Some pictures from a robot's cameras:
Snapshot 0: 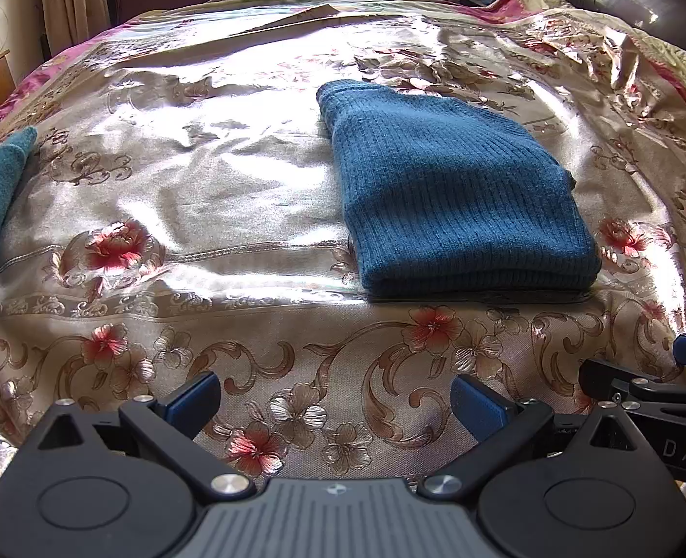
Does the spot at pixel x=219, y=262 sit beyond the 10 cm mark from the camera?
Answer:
yes
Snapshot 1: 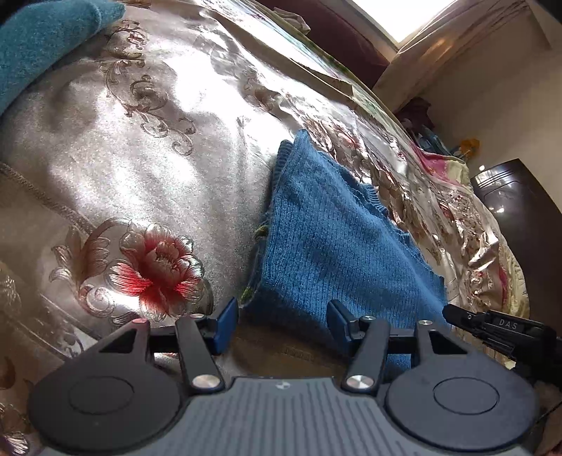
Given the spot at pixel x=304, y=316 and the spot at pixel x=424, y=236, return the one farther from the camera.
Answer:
the spot at pixel x=424, y=236
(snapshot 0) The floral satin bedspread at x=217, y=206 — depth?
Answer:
approximately 25.9 cm
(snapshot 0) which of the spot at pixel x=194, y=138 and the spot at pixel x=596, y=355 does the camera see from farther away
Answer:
the spot at pixel x=194, y=138
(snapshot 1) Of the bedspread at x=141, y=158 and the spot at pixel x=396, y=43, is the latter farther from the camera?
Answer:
yes
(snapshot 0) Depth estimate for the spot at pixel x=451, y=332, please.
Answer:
approximately 17.6 cm
